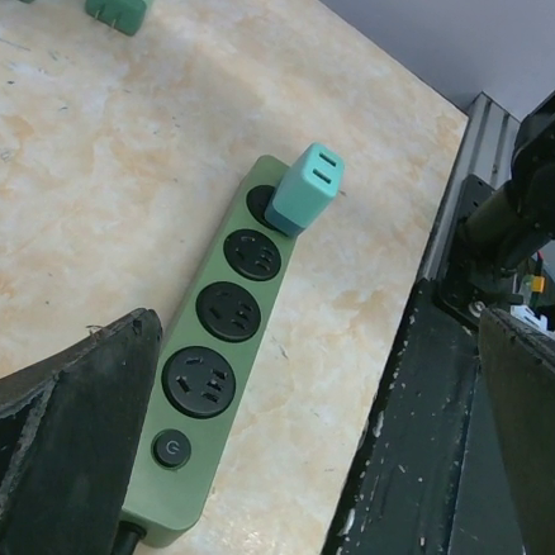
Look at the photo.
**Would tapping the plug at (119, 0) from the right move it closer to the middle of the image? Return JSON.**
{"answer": "no"}

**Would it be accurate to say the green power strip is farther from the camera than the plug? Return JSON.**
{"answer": "no"}

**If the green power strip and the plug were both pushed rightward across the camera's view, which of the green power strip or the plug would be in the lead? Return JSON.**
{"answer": "the green power strip"}

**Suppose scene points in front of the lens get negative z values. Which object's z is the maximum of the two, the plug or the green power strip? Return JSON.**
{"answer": "the green power strip"}

